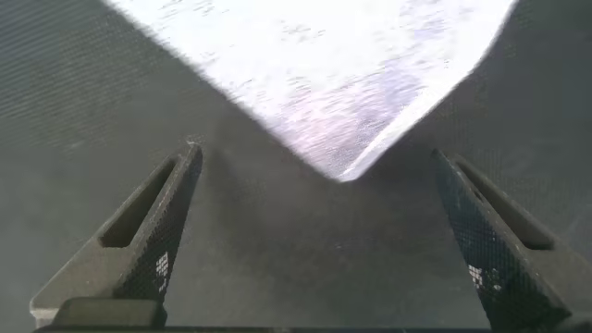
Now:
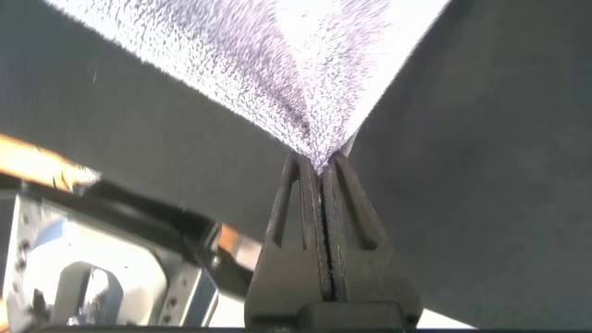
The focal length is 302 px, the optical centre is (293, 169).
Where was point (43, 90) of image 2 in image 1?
out of view
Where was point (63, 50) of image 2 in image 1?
out of view
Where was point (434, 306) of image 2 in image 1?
out of view
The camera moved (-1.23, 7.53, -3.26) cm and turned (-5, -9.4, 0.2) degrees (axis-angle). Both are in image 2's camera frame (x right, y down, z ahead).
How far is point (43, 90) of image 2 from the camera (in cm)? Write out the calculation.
In image 1: out of view, so can't triangulate
Estimated depth ~ 21.1 cm
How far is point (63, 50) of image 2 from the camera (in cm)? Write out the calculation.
In image 1: out of view, so can't triangulate
Estimated depth ~ 19.7 cm
